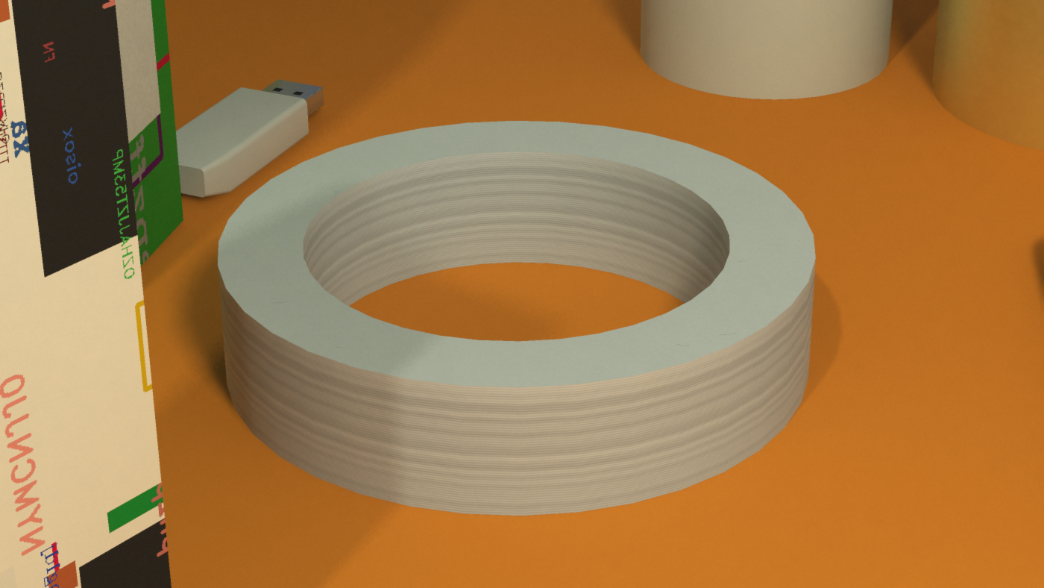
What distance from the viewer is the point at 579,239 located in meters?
0.437

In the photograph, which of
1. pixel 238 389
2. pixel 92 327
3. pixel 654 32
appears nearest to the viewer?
pixel 92 327

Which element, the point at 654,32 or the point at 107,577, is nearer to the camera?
the point at 107,577

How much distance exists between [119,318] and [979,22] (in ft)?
0.874

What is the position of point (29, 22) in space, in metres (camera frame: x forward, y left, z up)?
(0.253, 0.056, 0.031)

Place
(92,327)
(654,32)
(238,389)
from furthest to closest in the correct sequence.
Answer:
(654,32) > (238,389) > (92,327)

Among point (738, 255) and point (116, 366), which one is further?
point (738, 255)

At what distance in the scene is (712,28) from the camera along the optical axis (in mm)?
511

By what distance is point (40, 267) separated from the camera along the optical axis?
0.870 feet

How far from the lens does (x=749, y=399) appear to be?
0.371m

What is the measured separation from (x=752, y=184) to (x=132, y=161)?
11.9cm

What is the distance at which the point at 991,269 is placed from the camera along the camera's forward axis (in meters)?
0.438

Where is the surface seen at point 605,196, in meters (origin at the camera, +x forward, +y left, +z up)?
(0.430, -0.016, 0.019)

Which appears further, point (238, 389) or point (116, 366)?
point (238, 389)

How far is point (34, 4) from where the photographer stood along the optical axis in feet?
0.829

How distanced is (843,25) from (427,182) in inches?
5.09

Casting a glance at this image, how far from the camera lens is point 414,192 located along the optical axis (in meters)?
0.428

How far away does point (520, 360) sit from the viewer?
357 millimetres

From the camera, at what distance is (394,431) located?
1.175 ft

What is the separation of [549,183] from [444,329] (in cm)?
3.8

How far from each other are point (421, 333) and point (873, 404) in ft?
0.274

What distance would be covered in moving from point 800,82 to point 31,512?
0.278 metres

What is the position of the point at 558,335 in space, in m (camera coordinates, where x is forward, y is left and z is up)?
(0.415, -0.007, -0.008)
